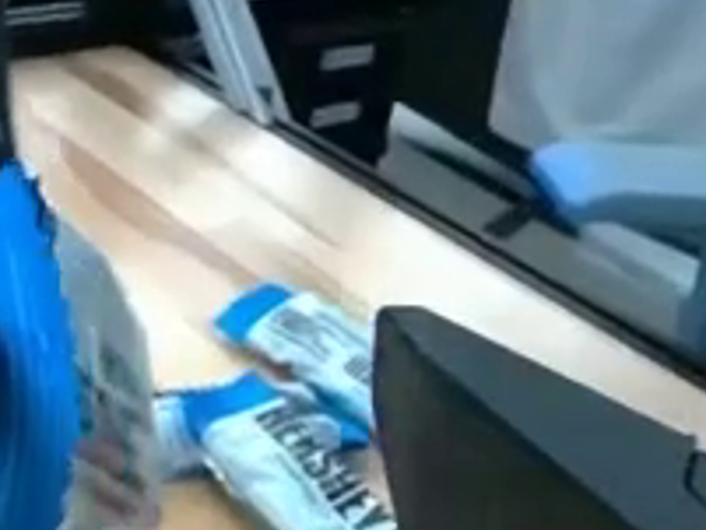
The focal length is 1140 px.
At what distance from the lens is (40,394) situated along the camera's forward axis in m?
0.102

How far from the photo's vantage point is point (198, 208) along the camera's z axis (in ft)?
1.506

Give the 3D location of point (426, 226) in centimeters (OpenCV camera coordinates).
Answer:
(2.8, -1.7, 49.5)

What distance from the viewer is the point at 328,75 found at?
71.8 cm

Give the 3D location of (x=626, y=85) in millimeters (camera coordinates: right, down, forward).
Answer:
(508, -351, 2359)

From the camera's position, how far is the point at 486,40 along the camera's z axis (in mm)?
2548

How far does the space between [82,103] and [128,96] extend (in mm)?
28

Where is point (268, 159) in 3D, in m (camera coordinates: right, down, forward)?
(-0.039, -0.047, 0.515)

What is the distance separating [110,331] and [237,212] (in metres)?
0.351

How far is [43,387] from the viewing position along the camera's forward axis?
102mm

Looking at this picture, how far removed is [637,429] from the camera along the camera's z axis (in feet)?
0.285

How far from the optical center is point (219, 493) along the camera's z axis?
1.047 ft

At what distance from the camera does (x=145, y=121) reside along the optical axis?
523 mm

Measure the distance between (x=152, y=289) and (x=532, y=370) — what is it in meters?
0.314

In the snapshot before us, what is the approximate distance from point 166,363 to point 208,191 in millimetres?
129

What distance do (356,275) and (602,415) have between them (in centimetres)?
35.7

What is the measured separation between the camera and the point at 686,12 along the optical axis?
7.383 feet
